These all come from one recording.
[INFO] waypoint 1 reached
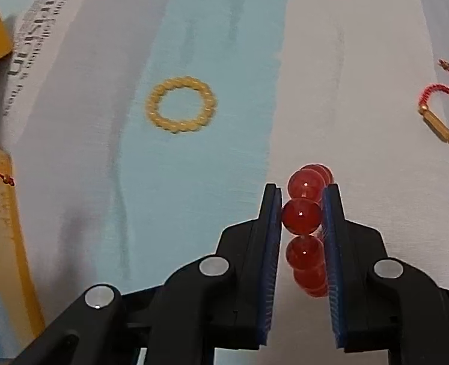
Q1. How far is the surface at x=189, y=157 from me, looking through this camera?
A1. 32.5 centimetres.

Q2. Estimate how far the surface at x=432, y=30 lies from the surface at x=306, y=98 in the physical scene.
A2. 15.0 centimetres.

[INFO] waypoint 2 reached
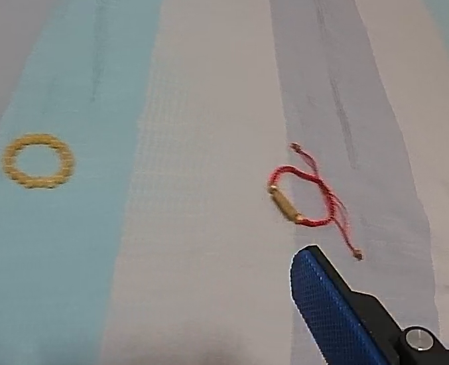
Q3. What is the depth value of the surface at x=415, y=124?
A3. 44.9 centimetres.

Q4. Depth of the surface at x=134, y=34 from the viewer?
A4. 46.2 centimetres.

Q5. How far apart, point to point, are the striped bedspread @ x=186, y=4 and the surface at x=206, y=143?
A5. 22.4 centimetres.

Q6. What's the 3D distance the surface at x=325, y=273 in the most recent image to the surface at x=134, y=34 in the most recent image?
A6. 43.0 centimetres.

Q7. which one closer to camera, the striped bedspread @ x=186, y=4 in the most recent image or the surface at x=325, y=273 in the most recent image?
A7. The surface at x=325, y=273 in the most recent image.

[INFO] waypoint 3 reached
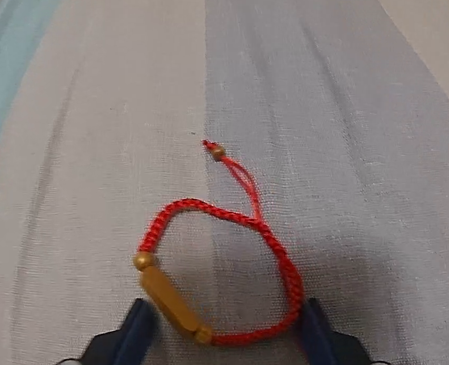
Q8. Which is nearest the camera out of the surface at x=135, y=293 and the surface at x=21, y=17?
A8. The surface at x=135, y=293.

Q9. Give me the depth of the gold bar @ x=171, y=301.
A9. 11.4 centimetres.

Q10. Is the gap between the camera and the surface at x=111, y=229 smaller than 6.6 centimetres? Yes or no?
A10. No.

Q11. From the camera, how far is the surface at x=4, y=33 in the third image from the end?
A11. 45.0 centimetres.

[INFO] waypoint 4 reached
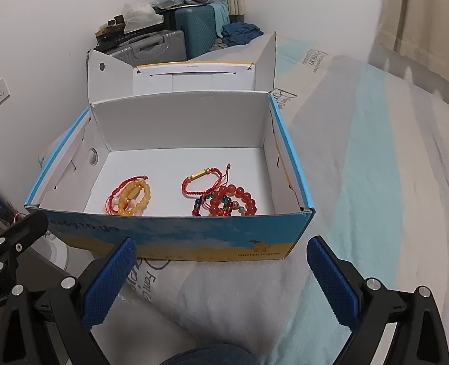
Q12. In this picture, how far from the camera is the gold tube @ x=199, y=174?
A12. 35.8 centimetres.

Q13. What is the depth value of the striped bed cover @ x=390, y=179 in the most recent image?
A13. 35.3 centimetres.

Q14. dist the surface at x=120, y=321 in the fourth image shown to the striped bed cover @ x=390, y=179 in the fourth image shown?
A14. 100.0 centimetres.

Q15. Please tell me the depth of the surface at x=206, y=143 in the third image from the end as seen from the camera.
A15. 39.6 centimetres.

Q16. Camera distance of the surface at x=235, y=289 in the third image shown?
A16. 12.1 centimetres.

